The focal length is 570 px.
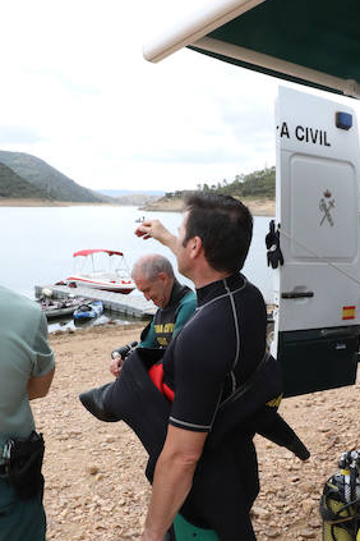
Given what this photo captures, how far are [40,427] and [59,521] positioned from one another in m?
2.27

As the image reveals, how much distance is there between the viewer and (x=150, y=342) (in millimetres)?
3696

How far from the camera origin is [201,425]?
1720 millimetres

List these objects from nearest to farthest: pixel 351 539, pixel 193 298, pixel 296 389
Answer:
pixel 351 539 → pixel 193 298 → pixel 296 389

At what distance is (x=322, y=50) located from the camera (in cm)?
325

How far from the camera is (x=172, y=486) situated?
1.76 metres

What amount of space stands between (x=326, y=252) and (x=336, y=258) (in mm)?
127

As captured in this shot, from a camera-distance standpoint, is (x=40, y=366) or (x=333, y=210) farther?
(x=333, y=210)

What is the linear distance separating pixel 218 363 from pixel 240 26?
1.88 meters

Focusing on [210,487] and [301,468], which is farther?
[301,468]

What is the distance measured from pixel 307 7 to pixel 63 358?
29.2 ft

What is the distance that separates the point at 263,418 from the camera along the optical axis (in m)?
2.01

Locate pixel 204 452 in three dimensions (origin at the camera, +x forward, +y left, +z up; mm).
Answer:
(1911, -87, -639)

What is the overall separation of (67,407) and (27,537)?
484cm

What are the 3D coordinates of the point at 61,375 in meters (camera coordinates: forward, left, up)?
(8.65, 1.81, -1.64)

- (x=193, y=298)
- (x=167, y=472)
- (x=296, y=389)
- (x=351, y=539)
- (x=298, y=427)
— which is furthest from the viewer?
(x=298, y=427)

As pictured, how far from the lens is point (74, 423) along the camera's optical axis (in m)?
5.90

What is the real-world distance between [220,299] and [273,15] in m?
1.57

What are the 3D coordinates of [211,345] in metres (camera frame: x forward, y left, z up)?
(1.75, -0.10, -0.24)

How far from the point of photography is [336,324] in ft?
14.8

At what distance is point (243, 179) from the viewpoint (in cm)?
2004

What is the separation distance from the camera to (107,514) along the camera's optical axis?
3.84 m

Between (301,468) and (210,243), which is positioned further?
(301,468)
